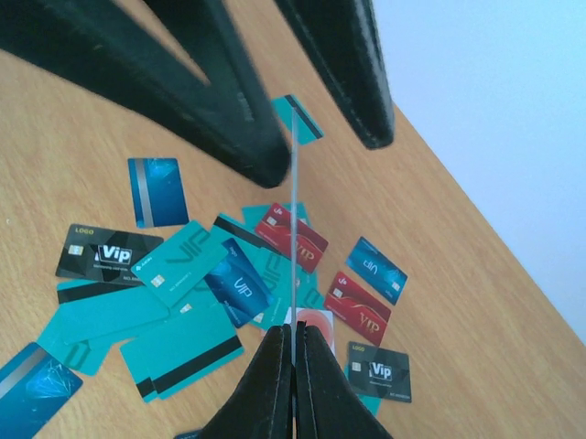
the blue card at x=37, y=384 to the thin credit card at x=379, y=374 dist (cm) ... 32.6
